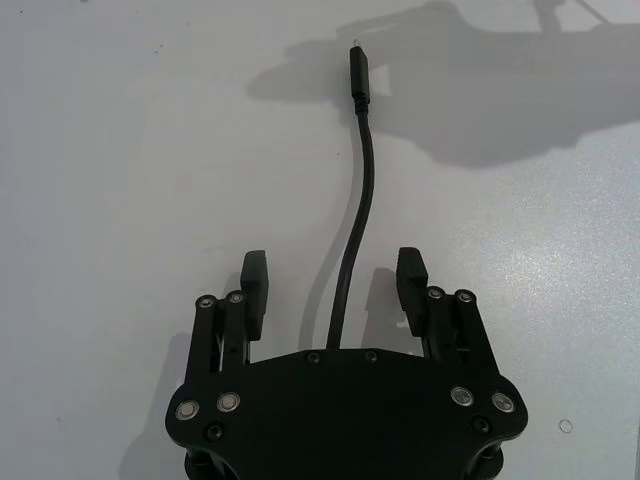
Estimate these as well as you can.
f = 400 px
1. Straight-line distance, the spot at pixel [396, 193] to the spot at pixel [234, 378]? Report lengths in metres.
0.125 m
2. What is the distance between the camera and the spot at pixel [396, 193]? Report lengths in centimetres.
20.1 cm
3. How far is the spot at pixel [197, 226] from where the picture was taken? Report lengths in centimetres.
20.6 cm
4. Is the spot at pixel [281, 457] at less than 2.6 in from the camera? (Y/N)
N
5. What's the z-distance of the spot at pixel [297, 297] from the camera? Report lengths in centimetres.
19.2 cm
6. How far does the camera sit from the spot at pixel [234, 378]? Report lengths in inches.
4.5 in
